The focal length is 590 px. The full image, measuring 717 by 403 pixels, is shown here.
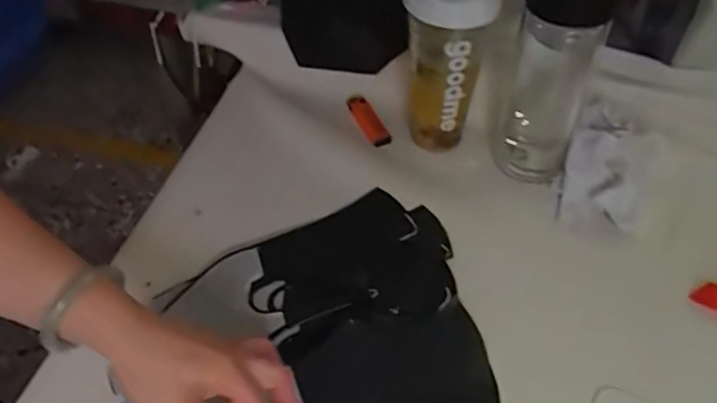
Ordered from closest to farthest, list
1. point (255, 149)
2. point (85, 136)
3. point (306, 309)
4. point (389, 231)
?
point (306, 309), point (389, 231), point (255, 149), point (85, 136)

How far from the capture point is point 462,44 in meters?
0.539

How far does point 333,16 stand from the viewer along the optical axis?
0.690 meters

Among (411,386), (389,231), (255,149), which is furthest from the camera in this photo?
(255,149)

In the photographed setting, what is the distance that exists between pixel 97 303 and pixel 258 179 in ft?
0.879

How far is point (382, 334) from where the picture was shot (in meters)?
0.491

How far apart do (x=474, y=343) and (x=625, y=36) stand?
0.378 metres

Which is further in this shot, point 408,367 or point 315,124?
point 315,124

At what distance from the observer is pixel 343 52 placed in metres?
0.704

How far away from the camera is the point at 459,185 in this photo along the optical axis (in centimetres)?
63.0

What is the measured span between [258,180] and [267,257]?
0.115m

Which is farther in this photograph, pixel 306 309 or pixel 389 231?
pixel 389 231

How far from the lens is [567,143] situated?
0.626 m

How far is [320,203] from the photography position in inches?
24.46

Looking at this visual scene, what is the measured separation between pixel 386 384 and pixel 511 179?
0.277m

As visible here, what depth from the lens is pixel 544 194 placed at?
2.034 feet

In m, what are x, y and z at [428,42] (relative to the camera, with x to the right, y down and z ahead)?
(0.066, -0.149, 0.557)

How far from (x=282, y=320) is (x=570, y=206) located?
0.306 m

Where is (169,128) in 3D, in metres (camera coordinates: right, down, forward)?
(-0.548, -0.211, 1.724)

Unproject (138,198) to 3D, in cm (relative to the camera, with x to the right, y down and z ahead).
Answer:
(-60.1, -0.7, 162.6)

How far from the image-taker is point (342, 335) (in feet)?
1.600

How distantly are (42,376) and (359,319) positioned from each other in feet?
0.819
